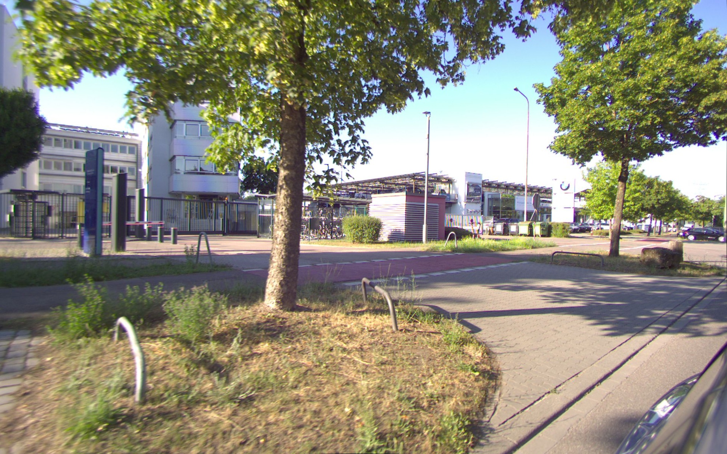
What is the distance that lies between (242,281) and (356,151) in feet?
9.46

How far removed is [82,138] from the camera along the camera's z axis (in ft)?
207

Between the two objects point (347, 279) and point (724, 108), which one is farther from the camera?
point (724, 108)

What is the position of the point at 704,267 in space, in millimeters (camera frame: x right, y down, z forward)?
(11452, 1433, 12447)

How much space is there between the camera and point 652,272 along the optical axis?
436 inches

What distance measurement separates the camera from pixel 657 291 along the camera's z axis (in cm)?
811

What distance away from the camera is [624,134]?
15.0 m

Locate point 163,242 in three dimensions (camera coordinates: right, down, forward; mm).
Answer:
(-9865, 959, 19007)

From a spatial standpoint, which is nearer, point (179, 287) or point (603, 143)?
point (179, 287)

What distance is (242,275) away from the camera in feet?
20.8

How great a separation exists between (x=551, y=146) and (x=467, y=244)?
19.0ft

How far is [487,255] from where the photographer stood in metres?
13.8

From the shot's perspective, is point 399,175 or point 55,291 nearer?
point 55,291

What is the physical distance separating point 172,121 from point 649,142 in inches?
637

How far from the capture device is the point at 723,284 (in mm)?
9617

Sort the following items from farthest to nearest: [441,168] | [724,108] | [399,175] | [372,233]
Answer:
1. [441,168]
2. [399,175]
3. [372,233]
4. [724,108]

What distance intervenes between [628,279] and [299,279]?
27.5ft

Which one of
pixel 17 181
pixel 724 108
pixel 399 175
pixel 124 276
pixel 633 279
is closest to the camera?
pixel 124 276

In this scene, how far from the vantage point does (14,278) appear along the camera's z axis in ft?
21.9

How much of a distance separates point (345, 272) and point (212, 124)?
176 inches

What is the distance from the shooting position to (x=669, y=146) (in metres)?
14.4

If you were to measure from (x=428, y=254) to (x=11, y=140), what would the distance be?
32.2 meters

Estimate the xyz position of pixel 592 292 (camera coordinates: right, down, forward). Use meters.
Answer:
(4.84, 1.39, 7.77)
